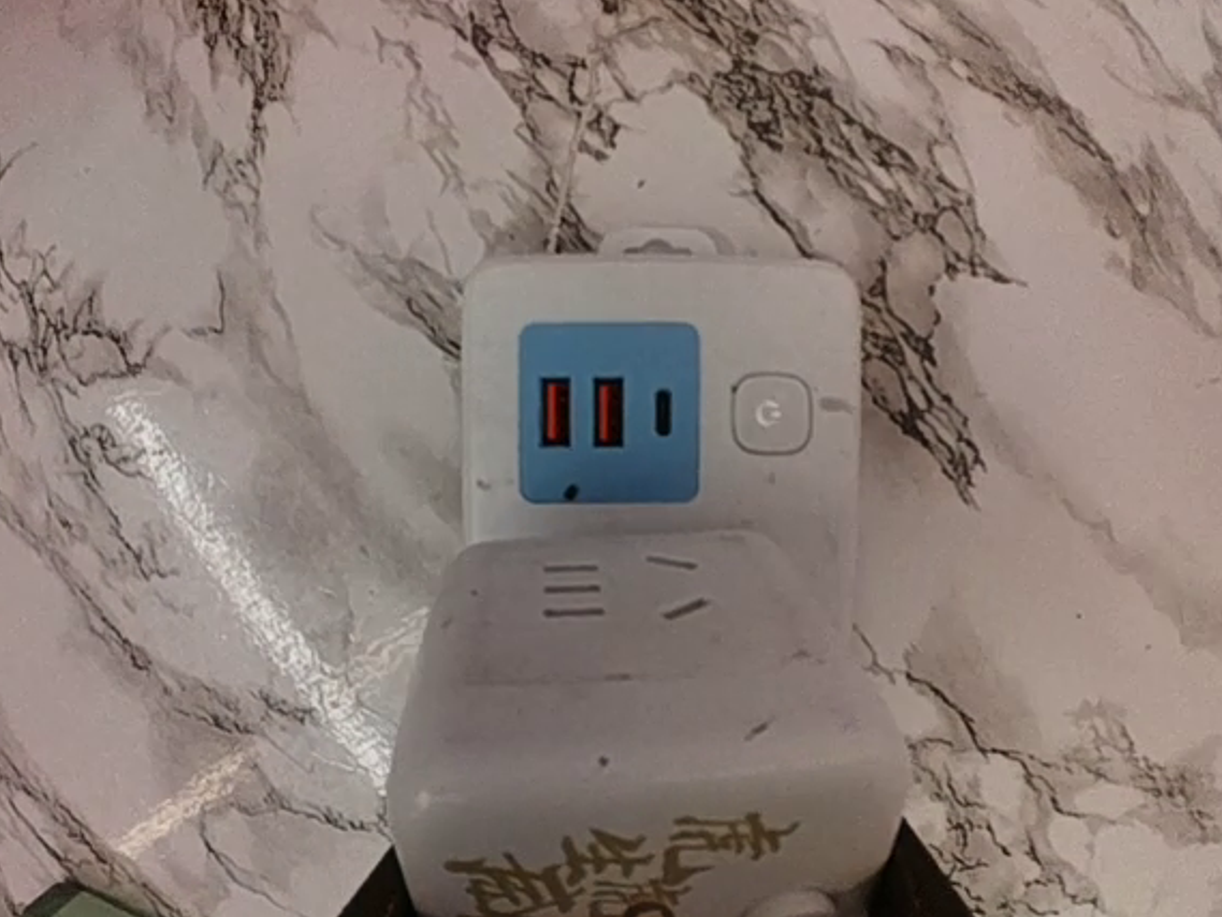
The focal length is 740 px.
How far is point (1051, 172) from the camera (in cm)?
16.2
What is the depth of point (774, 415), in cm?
13.7
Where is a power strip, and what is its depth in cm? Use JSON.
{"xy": [660, 383], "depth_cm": 13.5}
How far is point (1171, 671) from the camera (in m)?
0.176
